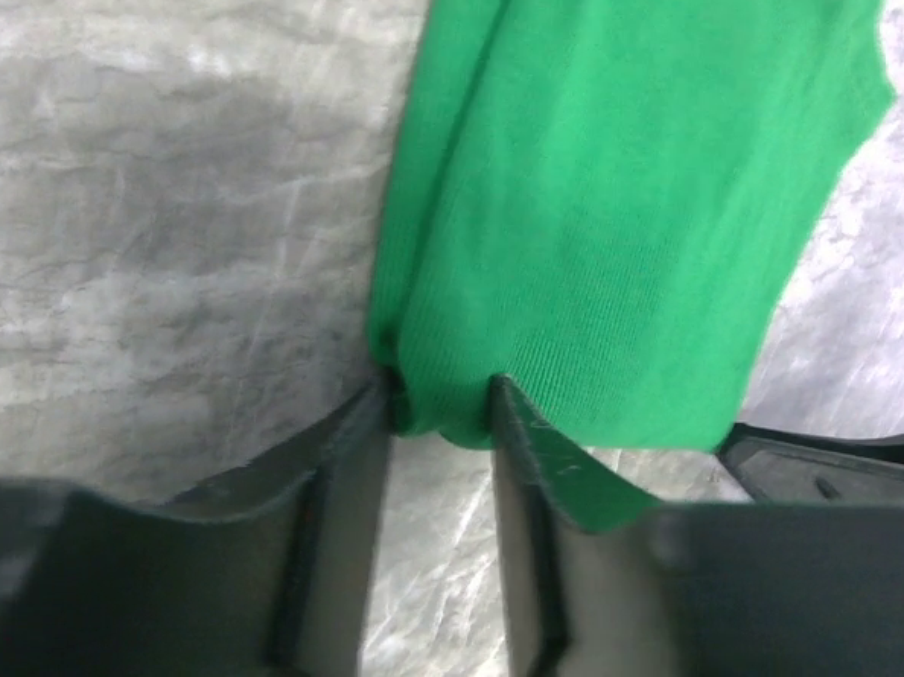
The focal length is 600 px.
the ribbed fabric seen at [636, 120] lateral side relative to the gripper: right
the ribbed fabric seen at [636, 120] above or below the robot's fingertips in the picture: above
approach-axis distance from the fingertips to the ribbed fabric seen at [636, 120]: 7.4 cm
